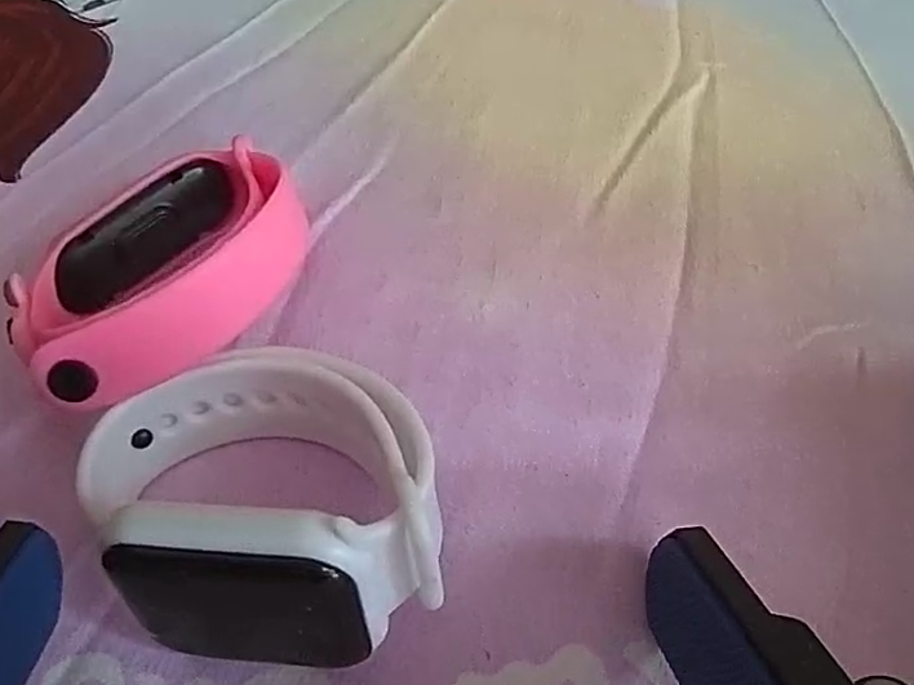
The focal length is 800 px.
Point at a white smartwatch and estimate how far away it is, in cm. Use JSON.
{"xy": [269, 521], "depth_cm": 9.9}
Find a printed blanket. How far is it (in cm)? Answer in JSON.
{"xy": [656, 225], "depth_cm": 15.7}
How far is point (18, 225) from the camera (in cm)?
18.0
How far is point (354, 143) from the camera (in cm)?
18.2
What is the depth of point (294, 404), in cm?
13.5
